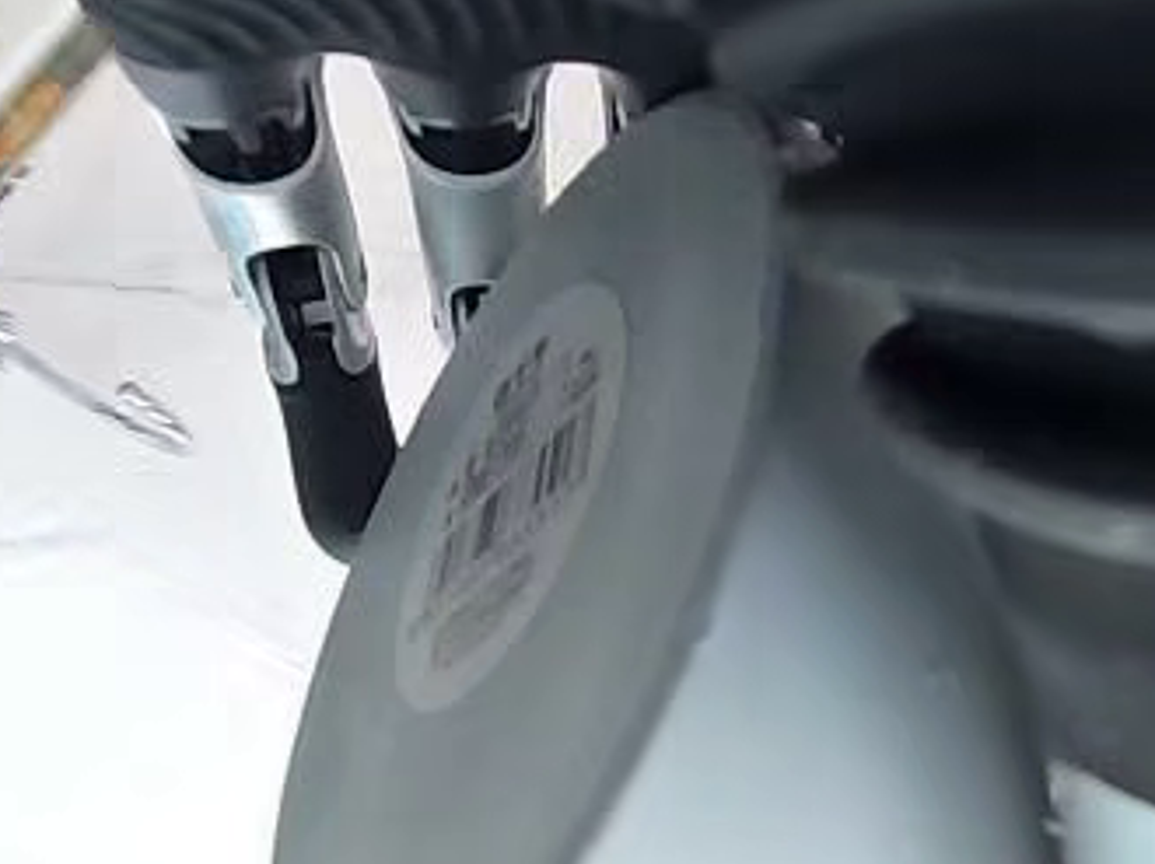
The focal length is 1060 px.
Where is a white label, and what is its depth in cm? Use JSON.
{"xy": [540, 428], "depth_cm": 9.9}
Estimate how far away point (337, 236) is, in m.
0.143
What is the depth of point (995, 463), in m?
0.057
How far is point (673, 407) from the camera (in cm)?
7.9
